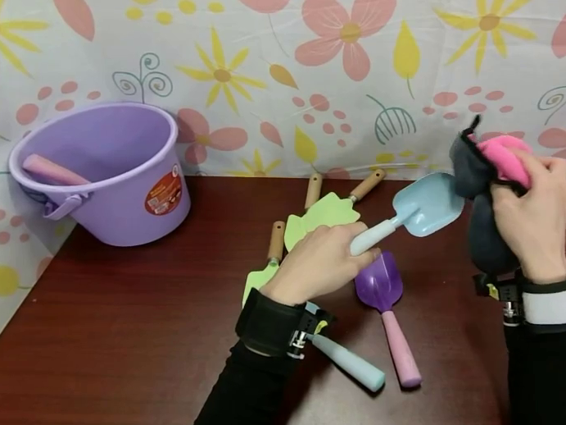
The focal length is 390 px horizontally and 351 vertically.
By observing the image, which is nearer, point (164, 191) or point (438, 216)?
point (438, 216)

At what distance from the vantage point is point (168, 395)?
1.663 ft

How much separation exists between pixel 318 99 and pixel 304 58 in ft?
0.25

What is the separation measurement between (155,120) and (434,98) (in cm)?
50.6

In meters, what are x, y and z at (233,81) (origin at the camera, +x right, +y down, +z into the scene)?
(-0.070, -0.209, 0.562)

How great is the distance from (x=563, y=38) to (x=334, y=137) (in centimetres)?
35.4

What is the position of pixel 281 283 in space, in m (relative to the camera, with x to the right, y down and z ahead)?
(-0.001, 0.077, 0.401)

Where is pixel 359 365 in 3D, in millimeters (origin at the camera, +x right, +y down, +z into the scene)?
(92, 200, 469)

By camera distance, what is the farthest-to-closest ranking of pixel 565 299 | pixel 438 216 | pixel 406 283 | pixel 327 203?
pixel 327 203 → pixel 406 283 → pixel 438 216 → pixel 565 299

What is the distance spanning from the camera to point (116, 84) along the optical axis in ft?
2.05

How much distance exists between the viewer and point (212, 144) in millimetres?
696

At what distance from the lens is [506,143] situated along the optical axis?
15.34 inches

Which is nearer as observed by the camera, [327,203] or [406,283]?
[406,283]

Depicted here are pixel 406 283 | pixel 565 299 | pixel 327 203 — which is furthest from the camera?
pixel 327 203

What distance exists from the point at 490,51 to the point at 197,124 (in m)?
0.46

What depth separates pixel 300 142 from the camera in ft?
2.15

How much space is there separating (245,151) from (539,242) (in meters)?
0.49

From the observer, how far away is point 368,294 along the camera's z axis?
0.55 m

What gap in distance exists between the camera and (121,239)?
67.3cm

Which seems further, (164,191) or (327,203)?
(327,203)

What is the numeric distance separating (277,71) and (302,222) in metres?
0.27

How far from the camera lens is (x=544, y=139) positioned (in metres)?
0.56

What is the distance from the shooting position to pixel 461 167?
1.338ft
